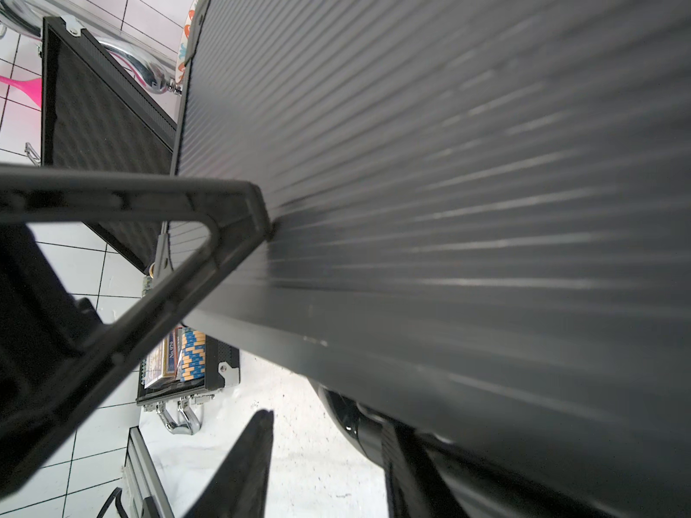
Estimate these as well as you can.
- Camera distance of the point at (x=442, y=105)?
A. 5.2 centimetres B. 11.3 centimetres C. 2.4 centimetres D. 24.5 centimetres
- A
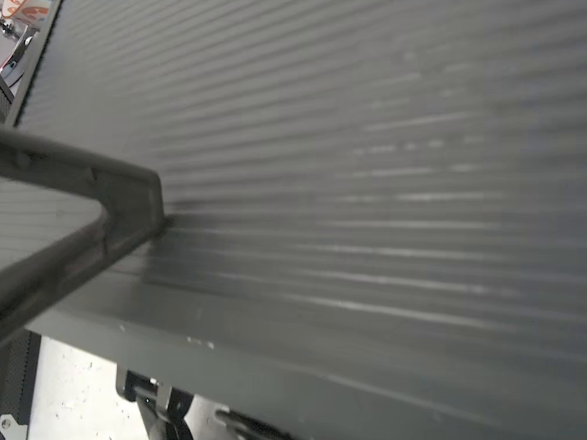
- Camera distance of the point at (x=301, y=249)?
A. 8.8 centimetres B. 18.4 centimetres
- A
